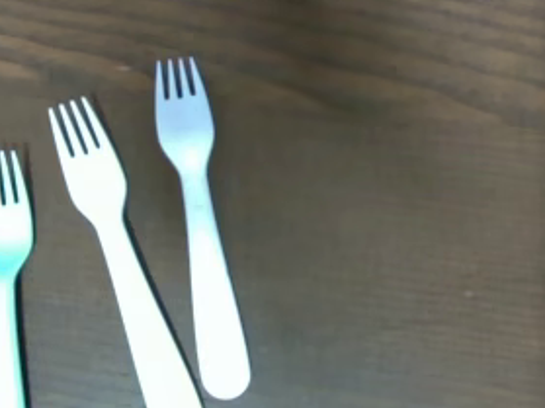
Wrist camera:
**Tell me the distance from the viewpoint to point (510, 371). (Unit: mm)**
293

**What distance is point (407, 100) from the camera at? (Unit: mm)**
310

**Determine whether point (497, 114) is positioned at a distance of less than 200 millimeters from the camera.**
No.

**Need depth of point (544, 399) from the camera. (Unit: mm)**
292

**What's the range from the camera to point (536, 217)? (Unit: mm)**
306

